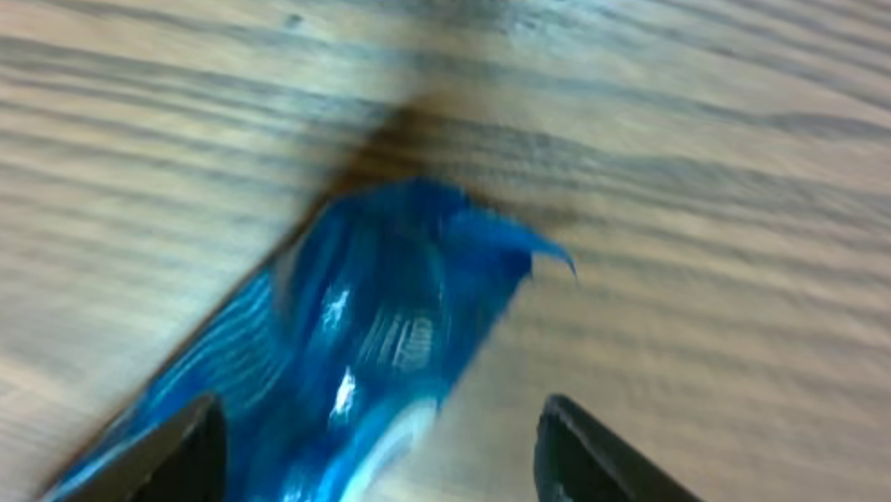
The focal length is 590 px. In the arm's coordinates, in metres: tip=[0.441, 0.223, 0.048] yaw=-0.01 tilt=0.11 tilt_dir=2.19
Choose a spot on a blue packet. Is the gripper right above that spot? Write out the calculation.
Blue packet: at (334, 350)
Where the gripper would land: (387, 335)
Offset right in the image: about -0.011 m
Offset up in the image: about -0.004 m
Image right, in the arm's axes = (cos(yaw), sin(yaw)) = (cos(-0.01), sin(-0.01)) = (1.000, -0.010)
Image up, in the arm's axes = (-sin(yaw), cos(yaw)) = (0.010, 1.000)
Move = offset right * image right + offset up * image up = -0.011 * (1.000, -0.010) + (-0.004) * (0.010, 1.000) = (-0.011, -0.004) m
Target = tip + move = (0.441, 0.223) + (-0.011, -0.004) = (0.430, 0.219) m
Length of the move = sqrt((-0.011)^2 + (-0.004)^2) = 0.012 m
Lined up (within 0.02 m)? 0.012 < 0.02, so yes
